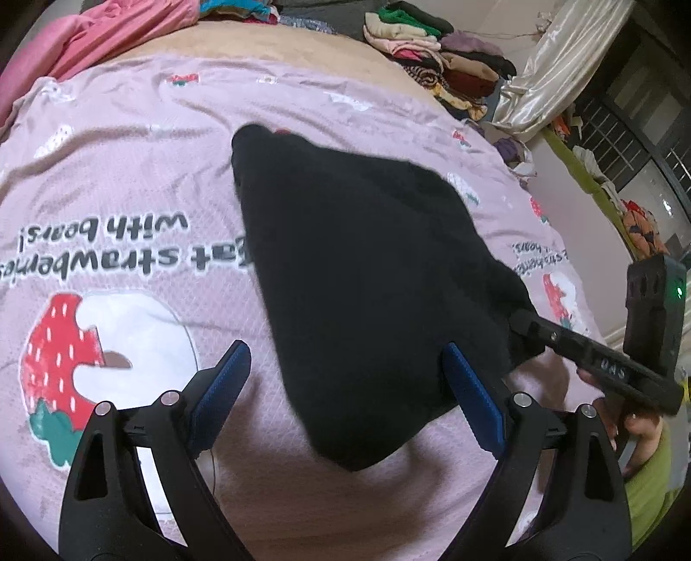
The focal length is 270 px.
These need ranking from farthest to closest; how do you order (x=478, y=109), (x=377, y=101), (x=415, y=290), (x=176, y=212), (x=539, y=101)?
(x=478, y=109) > (x=539, y=101) > (x=377, y=101) > (x=176, y=212) > (x=415, y=290)

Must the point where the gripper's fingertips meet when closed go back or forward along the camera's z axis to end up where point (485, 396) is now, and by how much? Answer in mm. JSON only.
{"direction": "back", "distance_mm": 57}

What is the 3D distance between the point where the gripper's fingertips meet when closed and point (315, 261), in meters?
0.047

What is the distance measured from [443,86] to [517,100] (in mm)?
538

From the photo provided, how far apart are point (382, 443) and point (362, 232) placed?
0.116 metres

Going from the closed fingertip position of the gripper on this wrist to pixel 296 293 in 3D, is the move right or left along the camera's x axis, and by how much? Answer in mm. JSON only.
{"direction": "left", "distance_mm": 25}

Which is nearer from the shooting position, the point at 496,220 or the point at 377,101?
the point at 496,220

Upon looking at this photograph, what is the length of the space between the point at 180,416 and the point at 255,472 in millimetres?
79

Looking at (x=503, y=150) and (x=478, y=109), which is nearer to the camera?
(x=503, y=150)

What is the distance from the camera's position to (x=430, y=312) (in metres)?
0.142

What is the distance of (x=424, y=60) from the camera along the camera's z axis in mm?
1100

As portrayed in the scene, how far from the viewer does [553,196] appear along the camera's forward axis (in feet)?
4.201

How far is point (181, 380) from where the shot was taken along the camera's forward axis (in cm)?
12.1

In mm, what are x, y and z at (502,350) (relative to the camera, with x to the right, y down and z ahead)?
(107, 51, 151)

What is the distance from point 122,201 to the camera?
0.496ft

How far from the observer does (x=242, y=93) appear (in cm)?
29.9

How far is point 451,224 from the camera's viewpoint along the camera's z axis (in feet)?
0.663

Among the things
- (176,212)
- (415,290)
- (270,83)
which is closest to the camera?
(415,290)

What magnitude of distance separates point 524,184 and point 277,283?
1.636m

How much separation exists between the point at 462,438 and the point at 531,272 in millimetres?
293

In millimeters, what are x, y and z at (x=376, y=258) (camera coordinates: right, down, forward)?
(18, -9, 151)

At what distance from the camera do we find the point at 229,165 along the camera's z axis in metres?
0.213

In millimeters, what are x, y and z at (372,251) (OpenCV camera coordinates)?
(16, -13, 152)

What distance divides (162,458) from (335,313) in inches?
4.03

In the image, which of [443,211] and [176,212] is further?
[443,211]

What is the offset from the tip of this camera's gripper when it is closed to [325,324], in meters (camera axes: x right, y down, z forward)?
(-0.009, -0.010, -0.001)

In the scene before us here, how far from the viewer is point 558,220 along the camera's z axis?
1257mm
